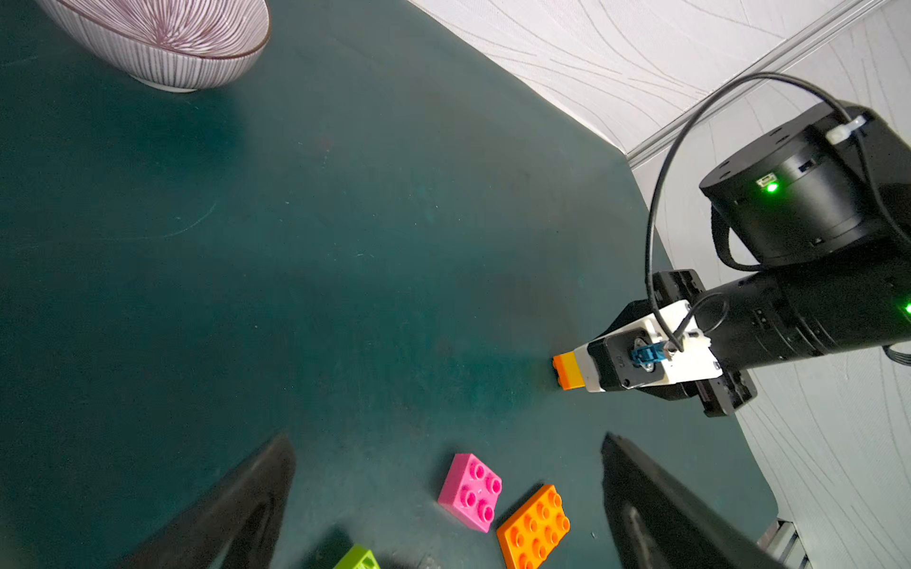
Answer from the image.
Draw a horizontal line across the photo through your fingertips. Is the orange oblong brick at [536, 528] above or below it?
below
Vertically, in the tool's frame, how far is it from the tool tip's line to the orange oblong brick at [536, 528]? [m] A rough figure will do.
down by 0.17 m
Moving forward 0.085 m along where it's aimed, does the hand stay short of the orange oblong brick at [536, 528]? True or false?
false
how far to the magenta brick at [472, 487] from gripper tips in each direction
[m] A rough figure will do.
right by 0.01 m, then down by 0.12 m, then forward by 0.06 m
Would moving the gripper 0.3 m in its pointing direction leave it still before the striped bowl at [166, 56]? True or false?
false
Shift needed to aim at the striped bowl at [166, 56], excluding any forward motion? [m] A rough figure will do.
left by 0.14 m, then up by 0.11 m
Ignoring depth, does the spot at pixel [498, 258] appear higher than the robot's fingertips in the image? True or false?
true
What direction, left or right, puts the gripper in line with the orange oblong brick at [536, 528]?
right
